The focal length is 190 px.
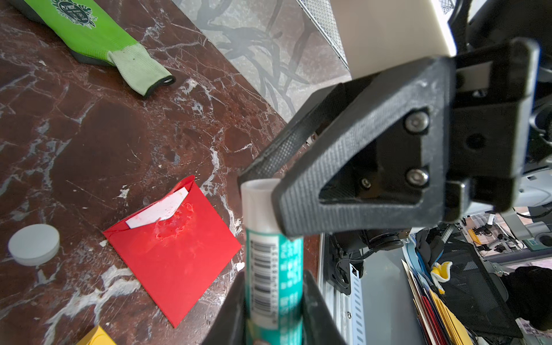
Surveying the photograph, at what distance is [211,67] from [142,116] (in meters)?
0.228

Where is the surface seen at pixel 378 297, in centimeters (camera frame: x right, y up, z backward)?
(23.8, -27.1, -44.4)

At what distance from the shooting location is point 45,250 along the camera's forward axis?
14.2cm

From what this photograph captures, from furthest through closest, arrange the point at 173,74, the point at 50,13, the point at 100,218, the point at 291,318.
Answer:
the point at 173,74
the point at 50,13
the point at 100,218
the point at 291,318

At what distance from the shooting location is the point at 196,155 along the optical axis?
297 millimetres

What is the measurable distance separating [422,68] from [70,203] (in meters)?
0.272

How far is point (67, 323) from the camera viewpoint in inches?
5.77

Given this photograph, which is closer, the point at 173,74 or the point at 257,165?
the point at 257,165

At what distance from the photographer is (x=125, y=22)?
0.326m

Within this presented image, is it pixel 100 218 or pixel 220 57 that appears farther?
pixel 220 57

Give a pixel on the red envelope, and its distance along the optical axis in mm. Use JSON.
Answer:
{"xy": [176, 254], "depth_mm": 214}

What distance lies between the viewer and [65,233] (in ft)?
0.550

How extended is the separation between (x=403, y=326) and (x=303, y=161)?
60.3cm

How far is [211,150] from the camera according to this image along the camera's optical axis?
1.055 feet

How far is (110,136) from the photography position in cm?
22.9

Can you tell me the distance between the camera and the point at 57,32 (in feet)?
0.750

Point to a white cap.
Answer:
(33, 244)

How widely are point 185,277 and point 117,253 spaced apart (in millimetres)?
69

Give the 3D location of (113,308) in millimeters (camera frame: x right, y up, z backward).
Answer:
(-138, -111, -166)
